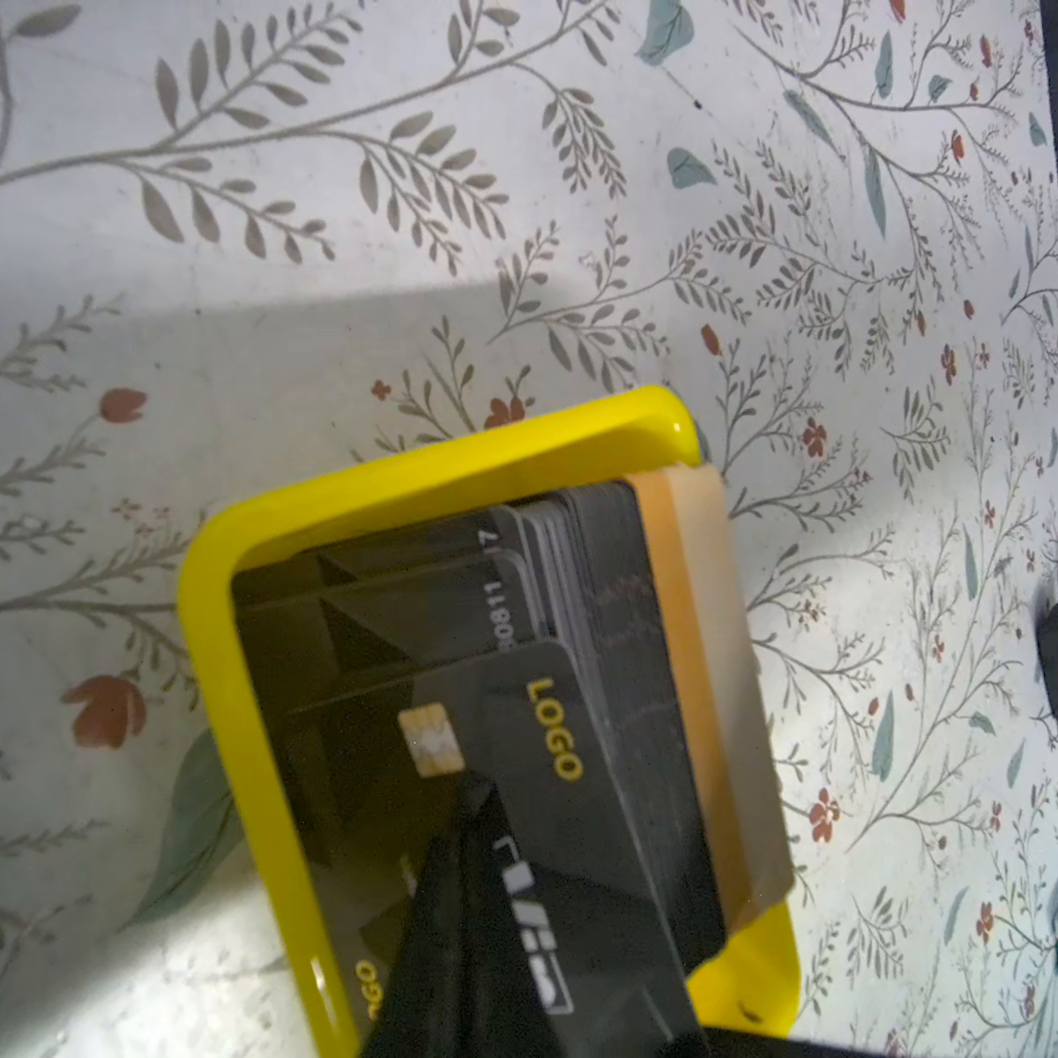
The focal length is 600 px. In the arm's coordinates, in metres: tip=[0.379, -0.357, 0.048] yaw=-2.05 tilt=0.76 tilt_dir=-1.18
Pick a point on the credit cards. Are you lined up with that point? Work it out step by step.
Credit cards: at (609, 622)
Where the gripper would land if lowered straight down: (369, 810)
Gap right in the picture ~ 0.021 m
Gap up in the picture ~ 0.037 m
Picture right, in the arm's axes = (cos(yaw), sin(yaw)) = (cos(-2.05), sin(-2.05)) = (-0.461, -0.887)
Picture up, in the arm's axes = (-sin(yaw), cos(yaw)) = (0.887, -0.461)
Move = gap right * picture right + gap up * picture up = 0.021 * (-0.461, -0.887) + 0.037 * (0.887, -0.461) = (0.023, -0.036) m
Goal = tip + move = (0.379, -0.357) + (0.023, -0.036) = (0.402, -0.393) m
Distance to move = sqrt(0.023**2 + (-0.036)**2) = 0.043 m
Lined up (within 0.02 m)? 0.043 >= 0.02, so no
